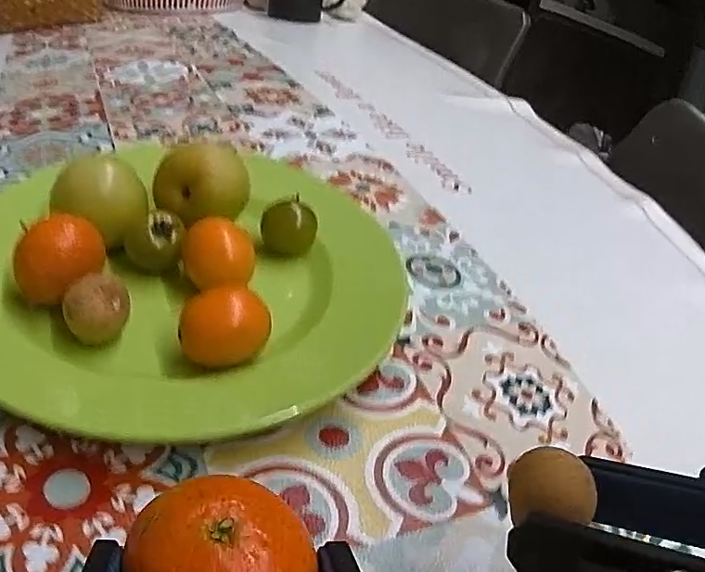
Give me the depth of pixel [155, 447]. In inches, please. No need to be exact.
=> Estimated at 7 inches.
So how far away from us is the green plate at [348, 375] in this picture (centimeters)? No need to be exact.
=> Around 20 centimeters.
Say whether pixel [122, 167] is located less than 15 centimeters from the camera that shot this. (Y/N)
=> N
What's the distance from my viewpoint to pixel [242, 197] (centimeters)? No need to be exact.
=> Roughly 27 centimeters.
